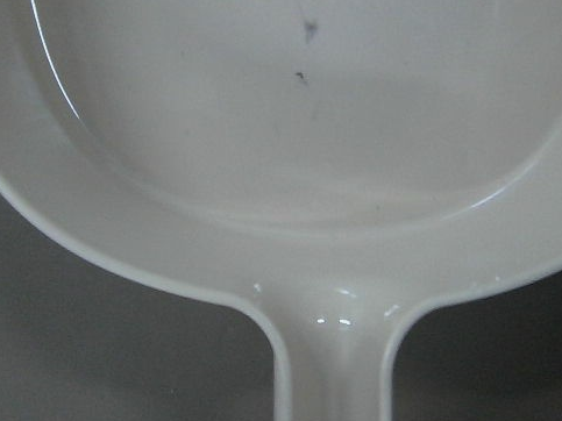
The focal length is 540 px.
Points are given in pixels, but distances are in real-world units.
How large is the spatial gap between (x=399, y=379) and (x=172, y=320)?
10.5 cm

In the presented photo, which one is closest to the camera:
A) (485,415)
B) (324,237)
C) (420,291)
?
(420,291)

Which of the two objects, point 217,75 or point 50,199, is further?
point 217,75

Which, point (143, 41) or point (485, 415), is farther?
point (485, 415)

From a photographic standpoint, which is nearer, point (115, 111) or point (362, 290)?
point (362, 290)

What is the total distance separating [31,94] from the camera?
0.185 m

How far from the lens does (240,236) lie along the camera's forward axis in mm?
179

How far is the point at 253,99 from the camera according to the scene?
0.195 meters

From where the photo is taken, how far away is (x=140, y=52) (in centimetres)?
19.6

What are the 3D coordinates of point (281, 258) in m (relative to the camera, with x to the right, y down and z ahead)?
(0.000, 0.015, 0.169)

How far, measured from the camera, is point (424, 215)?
18.6 cm

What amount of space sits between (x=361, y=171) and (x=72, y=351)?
152 mm

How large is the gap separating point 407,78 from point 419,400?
14.1 cm

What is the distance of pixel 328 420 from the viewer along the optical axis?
0.451 feet

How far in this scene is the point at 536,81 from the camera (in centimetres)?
19.0

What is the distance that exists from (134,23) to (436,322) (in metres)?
0.173

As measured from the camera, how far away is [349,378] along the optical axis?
14.1cm

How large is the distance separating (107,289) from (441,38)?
0.558 feet

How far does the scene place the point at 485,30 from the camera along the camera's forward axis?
0.190 metres

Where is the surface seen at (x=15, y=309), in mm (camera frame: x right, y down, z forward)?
(-118, 44, 241)

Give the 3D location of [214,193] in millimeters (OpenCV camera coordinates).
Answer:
(-23, -6, 191)

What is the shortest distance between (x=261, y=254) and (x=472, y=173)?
8.1 cm

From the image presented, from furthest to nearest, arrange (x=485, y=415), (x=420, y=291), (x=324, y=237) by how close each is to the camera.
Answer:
1. (x=485, y=415)
2. (x=324, y=237)
3. (x=420, y=291)
